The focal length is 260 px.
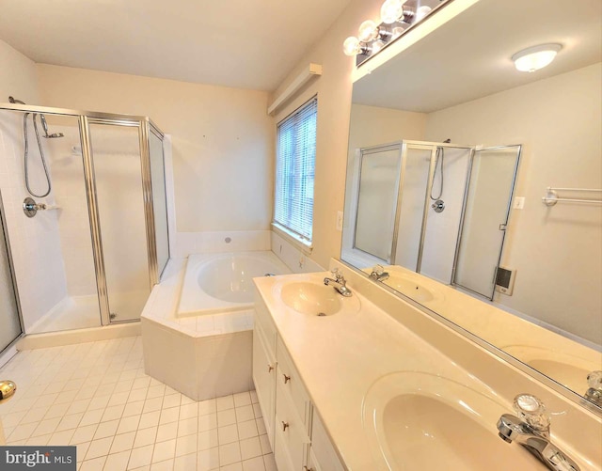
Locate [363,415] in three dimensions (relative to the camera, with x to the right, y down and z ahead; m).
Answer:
(0.16, 0.45, 0.66)

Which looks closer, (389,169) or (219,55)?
(389,169)

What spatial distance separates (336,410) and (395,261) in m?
0.75

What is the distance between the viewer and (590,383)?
0.62 metres

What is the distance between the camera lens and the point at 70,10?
1626mm

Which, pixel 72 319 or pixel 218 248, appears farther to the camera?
pixel 218 248

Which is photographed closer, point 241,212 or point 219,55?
point 219,55

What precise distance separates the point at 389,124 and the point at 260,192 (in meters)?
2.18

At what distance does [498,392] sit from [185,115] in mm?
3222

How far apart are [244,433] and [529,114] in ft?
6.26

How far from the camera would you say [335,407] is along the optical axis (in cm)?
68

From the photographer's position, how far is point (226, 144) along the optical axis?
2.99m

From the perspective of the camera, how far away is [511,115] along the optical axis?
0.77 metres

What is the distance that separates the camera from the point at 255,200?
323cm

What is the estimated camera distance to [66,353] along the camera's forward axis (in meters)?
2.09

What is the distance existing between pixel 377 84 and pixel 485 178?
2.51 feet

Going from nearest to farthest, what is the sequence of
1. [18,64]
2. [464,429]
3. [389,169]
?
[464,429], [389,169], [18,64]

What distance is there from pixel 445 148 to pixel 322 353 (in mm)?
868

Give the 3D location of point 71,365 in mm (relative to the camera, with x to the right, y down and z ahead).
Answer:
(-1722, 972, 1969)

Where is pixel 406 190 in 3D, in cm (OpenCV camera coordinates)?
(48, -20, 118)

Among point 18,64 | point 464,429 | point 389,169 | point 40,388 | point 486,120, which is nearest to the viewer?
point 464,429

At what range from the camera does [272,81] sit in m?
2.68

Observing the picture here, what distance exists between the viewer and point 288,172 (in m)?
2.82
